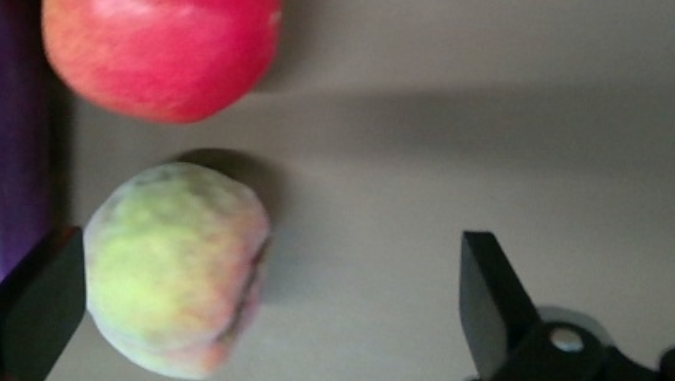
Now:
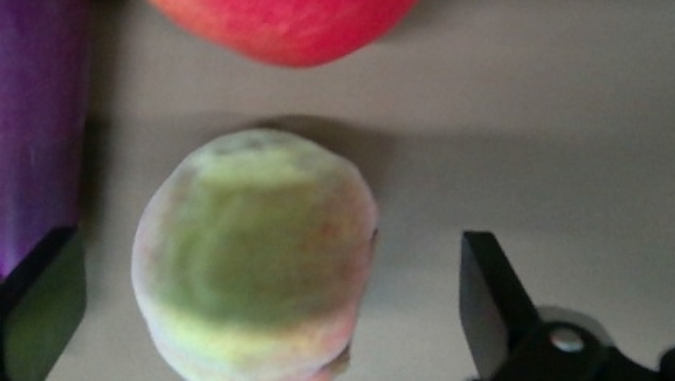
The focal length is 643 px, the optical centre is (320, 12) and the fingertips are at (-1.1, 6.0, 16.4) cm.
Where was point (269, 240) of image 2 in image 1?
[167, 248]
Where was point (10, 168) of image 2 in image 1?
out of view
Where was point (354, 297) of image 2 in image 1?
[236, 287]
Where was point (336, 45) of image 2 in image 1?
[201, 109]
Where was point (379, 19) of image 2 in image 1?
[225, 92]
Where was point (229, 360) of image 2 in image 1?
[141, 335]
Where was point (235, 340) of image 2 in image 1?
[143, 321]
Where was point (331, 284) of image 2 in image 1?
[214, 278]
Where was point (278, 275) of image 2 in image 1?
[173, 273]
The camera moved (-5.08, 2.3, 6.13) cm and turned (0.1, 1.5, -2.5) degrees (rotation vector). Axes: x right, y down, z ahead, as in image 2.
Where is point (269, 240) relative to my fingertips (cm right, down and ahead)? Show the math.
In image 1: (167, 248)
Lens distortion: small
With the camera's turn undone = (167, 248) rotated by (-0.1, -1.5, 2.5) degrees = (139, 244)
Shift in x = 139 - 269 = -130 px
Pixels from centre = 139 - 320 = -181 px
Depth = (focal length · move right - pixels from centre · move ahead) / shift = (643 · (-5.08) - (-181) · 6.13) / (-130) = (-3266.44 - (-1109.53)) / (-130) = -2156.91 / (-130) = 16.6 cm
Right of the camera = (x - centre x) · depth / focal length = (269 - 320) · 16.6 / 643 = -1.3 cm
Down from the camera = (y - centre y) · depth / focal length = (240 - 12) · 16.6 / 643 = 5.9 cm
From the fingertips = (right, down, depth) - fingertips = (-1.3, 5.9, 16.6) - (-1.1, 6.0, 16.4) = (-0.2, -0.1, 0.2) cm
If I closed now, would that point be between the fingertips? yes
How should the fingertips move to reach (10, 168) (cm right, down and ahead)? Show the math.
In image 1: out of view, so can't triangulate
Depth ≈ 19.9 cm
Right of the camera = (x - centre x) · depth / focal length = (10 - 320) · 19.9 / 643 = -9.6 cm
Down from the camera = (y - centre y) · depth / focal length = (168 - 12) · 19.9 / 643 = 4.8 cm
From the fingertips = (right, down, depth) - fingertips = (-9.6, 4.8, 19.9) - (-1.1, 6.0, 16.4) = (-8.5, -1.2, 3.5) cm
If I closed now, would that point be between the fingertips? no
